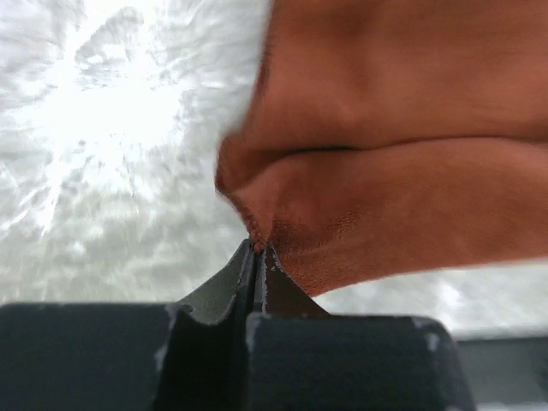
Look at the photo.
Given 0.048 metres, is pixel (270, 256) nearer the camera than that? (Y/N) N
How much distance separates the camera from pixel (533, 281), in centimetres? 27.7 centimetres
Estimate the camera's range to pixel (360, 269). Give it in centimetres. 20.7 centimetres
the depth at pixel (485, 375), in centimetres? 34.2 centimetres
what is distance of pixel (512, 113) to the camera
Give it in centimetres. 18.7 centimetres
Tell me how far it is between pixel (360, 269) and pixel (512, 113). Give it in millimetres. 124 millimetres
